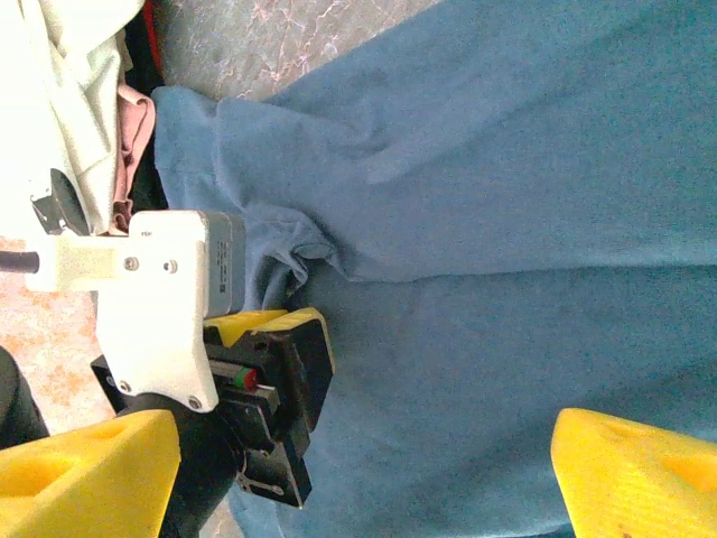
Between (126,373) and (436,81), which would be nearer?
(126,373)

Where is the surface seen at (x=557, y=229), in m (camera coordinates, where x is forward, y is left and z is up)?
(0.176, -0.078, 0.015)

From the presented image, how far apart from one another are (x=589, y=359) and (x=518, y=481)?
7.1 cm

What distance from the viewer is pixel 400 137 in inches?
8.74

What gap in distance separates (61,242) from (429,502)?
216 millimetres

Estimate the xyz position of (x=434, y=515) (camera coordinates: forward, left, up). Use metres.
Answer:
(0.237, -0.039, -0.136)

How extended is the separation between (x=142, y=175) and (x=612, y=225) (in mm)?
333

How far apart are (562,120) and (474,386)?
0.124 m

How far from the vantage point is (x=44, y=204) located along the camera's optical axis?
33.8 cm

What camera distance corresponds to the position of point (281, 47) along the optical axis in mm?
273

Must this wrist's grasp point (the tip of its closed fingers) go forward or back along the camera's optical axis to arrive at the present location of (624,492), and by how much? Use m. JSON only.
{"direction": "back", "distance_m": 0.023}

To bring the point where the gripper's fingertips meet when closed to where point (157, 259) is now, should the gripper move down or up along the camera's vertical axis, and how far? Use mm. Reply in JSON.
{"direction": "up", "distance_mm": 37}

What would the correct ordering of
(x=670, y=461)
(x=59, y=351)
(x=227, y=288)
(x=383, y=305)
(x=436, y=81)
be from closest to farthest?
(x=670, y=461)
(x=227, y=288)
(x=436, y=81)
(x=383, y=305)
(x=59, y=351)

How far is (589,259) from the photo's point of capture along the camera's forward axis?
6.66 inches

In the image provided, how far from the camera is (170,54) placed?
1.200ft

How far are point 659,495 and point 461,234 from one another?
15.1cm

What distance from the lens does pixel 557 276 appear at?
17.9cm

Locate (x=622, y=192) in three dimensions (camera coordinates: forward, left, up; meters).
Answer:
(0.159, -0.095, 0.027)

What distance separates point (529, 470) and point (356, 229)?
0.484 ft

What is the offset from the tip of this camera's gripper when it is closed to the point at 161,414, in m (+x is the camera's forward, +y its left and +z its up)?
(-0.005, 0.041, 0.005)

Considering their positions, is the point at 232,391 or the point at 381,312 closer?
the point at 232,391

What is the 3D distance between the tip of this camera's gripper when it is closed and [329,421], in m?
0.204

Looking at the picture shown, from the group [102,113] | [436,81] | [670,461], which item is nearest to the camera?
[670,461]

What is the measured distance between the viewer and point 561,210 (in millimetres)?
174

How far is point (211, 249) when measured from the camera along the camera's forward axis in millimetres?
161

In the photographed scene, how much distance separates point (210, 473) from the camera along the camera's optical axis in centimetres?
16.6
